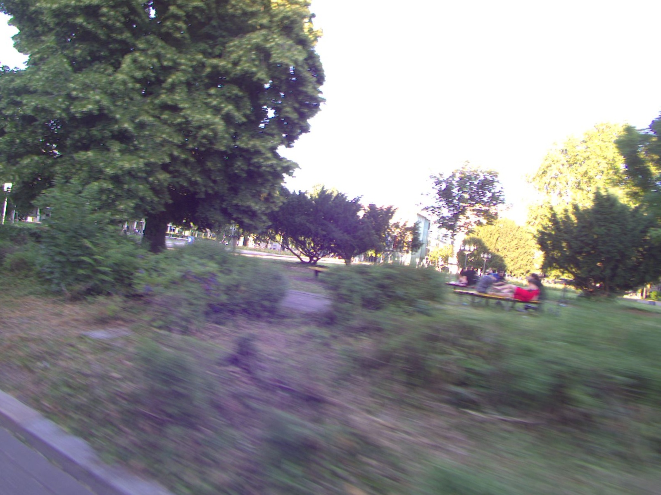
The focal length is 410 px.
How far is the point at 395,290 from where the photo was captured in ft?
20.6

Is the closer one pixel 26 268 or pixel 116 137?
pixel 26 268

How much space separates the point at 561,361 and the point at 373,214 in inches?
947

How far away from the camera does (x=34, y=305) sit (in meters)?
5.94

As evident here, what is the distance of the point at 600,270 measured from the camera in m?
21.4

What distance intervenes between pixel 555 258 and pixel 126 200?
2239 cm

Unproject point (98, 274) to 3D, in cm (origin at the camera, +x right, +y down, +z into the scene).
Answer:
(-392, 44, 670)

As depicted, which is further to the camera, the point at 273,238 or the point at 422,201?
the point at 273,238

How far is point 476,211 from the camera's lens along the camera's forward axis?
22.0 metres

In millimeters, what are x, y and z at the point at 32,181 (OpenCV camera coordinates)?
(-7750, -1655, 10243)

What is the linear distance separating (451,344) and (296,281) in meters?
9.92

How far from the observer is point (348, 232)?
87.0ft

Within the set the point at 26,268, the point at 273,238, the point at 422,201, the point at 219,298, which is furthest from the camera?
the point at 273,238

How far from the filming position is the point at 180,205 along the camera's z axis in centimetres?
1478

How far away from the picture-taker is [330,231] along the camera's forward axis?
79.2 ft

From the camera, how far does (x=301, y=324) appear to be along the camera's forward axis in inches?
255

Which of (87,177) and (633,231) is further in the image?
(633,231)

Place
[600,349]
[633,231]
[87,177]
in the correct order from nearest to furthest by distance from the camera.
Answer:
[600,349] < [87,177] < [633,231]

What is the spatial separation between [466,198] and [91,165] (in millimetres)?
18037

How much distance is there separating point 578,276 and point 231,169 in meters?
21.1

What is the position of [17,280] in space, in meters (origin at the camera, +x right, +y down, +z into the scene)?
(-6.03, 0.60, 7.54)

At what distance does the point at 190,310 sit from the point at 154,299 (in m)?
1.13

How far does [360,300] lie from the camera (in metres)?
5.97
